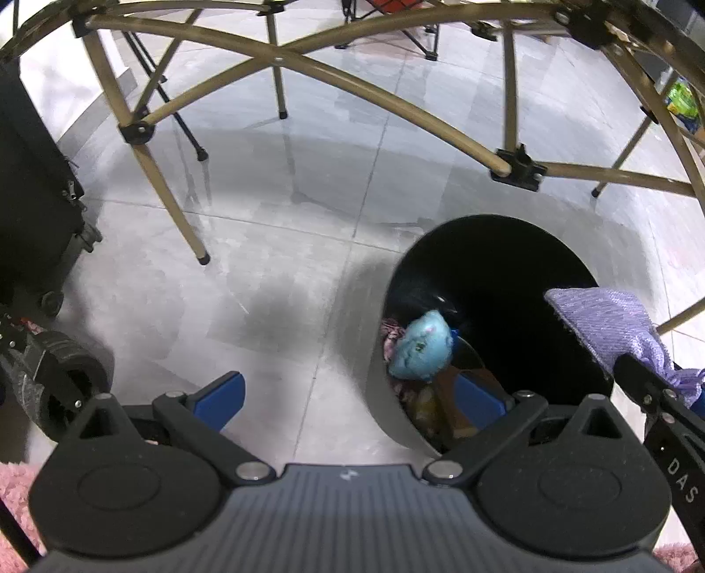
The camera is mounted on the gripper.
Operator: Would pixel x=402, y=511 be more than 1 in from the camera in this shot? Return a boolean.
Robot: True
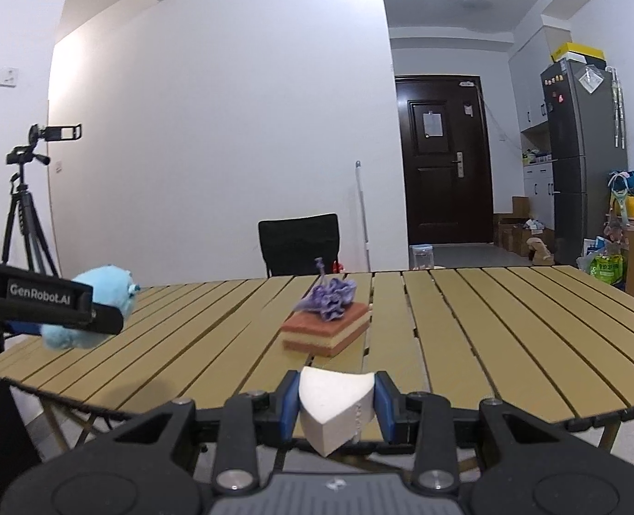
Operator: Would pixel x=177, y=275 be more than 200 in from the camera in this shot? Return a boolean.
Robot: False
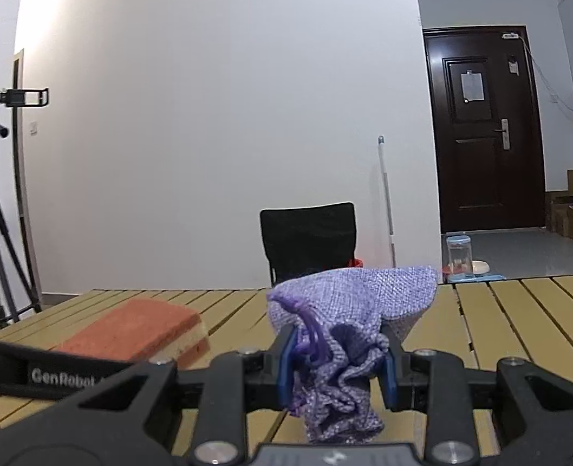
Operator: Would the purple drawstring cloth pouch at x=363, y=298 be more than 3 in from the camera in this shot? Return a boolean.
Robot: True
